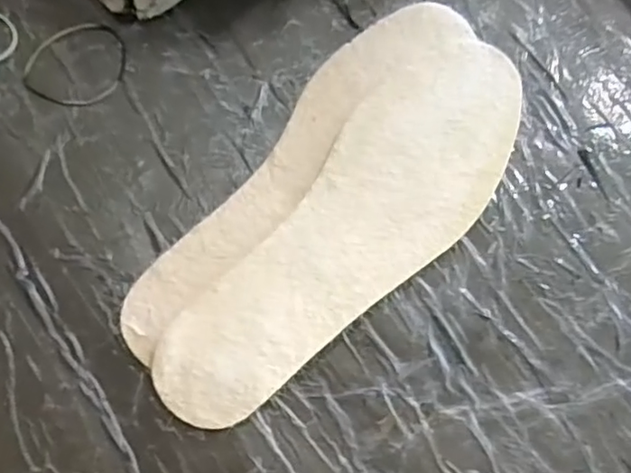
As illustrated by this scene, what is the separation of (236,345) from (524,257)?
0.174 meters

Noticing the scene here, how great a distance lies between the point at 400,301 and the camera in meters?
0.348

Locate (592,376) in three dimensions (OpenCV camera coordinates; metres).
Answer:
(0.155, 0.078, 0.333)

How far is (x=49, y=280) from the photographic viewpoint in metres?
0.356

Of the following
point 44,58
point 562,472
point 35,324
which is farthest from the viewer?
point 44,58

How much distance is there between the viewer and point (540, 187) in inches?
14.27

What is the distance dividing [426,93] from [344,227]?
0.319ft

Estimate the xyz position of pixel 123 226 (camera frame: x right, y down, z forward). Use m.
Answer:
(-0.113, -0.006, 0.365)

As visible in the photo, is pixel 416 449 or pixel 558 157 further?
pixel 558 157

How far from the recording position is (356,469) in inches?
12.81

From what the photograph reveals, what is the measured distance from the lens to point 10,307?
1.155ft

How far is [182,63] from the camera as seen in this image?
1.277 feet

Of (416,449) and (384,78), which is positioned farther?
(384,78)

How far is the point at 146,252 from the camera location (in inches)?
14.13

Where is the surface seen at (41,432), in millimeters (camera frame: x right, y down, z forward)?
(-146, 105, 334)

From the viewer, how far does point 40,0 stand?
403 mm

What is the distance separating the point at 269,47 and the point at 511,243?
0.639ft

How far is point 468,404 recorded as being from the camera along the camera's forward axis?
0.332 metres

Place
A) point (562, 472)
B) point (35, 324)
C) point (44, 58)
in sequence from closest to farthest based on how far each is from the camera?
point (562, 472)
point (35, 324)
point (44, 58)

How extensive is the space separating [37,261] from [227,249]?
0.111 metres

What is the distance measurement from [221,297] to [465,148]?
16.6 cm

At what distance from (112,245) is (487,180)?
223 mm
